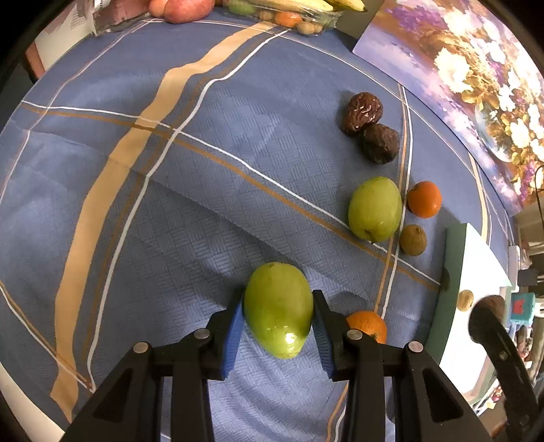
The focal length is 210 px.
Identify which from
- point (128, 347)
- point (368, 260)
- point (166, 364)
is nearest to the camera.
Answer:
point (166, 364)

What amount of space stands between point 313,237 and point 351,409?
0.109 meters

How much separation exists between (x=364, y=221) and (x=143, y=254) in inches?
5.58

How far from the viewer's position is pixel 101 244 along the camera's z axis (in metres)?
0.104

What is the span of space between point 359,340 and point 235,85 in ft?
0.659

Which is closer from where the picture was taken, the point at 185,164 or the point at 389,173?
the point at 185,164

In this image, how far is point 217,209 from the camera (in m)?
0.127

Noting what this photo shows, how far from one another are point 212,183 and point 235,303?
0.253 feet

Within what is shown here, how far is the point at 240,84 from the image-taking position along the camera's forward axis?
145 mm

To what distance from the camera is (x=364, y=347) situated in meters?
0.068

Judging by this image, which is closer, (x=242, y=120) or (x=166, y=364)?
(x=166, y=364)

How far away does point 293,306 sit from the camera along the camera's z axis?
9.7 cm

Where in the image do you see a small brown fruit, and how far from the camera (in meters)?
(412, 239), 0.143 meters

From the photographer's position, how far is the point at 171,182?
12.2 centimetres

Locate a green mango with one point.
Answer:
[278,307]

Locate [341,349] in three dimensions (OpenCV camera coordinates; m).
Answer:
(0.026, 0.043, 0.071)

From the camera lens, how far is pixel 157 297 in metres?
0.110

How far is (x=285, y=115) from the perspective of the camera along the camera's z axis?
14.9 cm

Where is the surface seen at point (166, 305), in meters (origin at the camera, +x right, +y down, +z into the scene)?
(-0.066, 0.040, 0.110)
